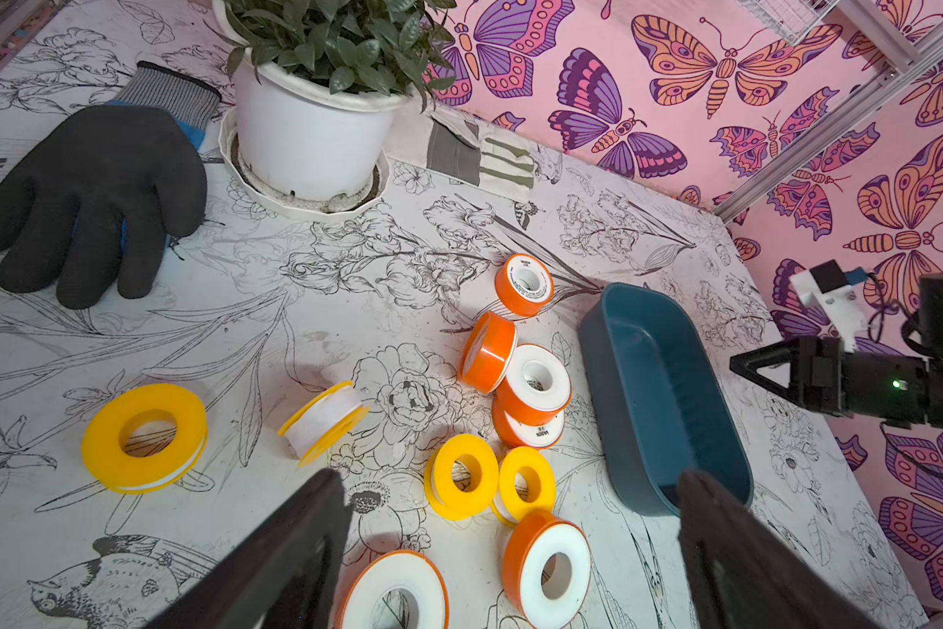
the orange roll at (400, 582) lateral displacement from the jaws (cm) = left: 7.8
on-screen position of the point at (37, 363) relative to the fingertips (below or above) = above
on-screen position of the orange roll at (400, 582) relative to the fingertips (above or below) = below
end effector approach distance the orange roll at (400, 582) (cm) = 8.9
